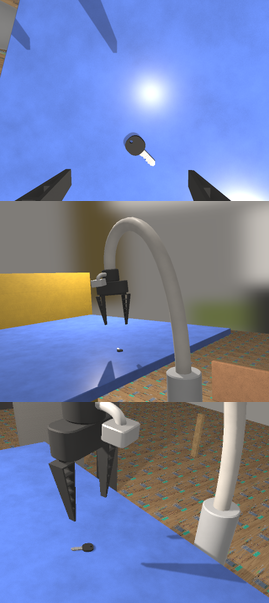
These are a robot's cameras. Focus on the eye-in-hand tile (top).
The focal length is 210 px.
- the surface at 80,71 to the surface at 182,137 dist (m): 0.142
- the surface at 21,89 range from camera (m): 0.257
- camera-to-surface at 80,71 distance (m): 0.248
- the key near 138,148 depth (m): 0.249
